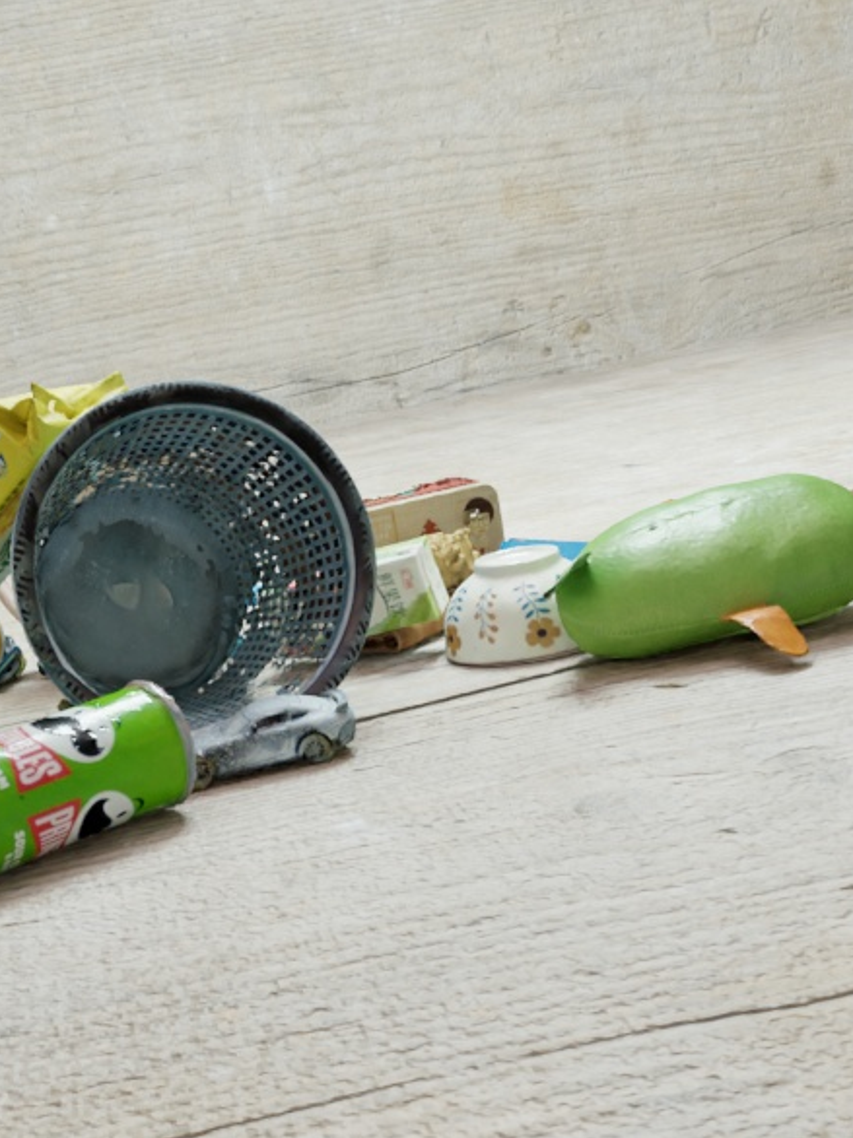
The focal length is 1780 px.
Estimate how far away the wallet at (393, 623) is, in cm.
129.6
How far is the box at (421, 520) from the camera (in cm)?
140.7
